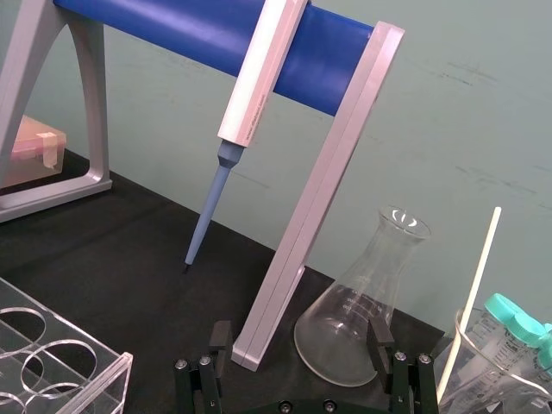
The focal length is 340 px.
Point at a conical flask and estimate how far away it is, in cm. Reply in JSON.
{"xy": [332, 328], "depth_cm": 27.4}
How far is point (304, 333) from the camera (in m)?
0.293
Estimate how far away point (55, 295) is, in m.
0.280
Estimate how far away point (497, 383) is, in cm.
23.6
